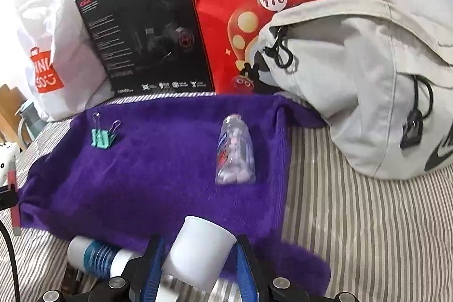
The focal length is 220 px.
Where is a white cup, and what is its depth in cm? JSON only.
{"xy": [201, 246], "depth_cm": 10.5}
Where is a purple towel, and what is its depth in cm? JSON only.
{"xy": [122, 194], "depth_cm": 25.1}
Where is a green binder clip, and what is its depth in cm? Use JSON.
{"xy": [102, 138], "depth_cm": 31.0}
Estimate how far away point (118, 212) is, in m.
0.236
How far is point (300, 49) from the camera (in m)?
0.169
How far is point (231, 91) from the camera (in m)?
0.316
